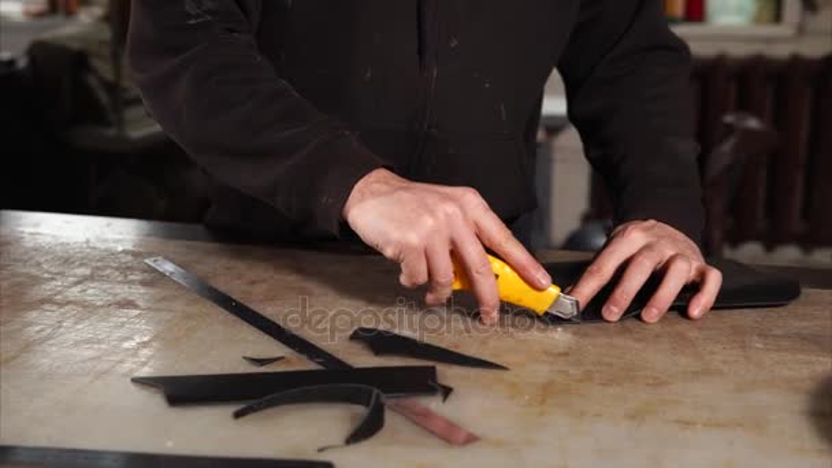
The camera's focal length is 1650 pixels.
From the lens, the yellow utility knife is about 135 centimetres away.
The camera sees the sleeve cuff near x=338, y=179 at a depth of 133 centimetres.
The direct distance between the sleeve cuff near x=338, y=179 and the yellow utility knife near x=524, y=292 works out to 18 centimetres.
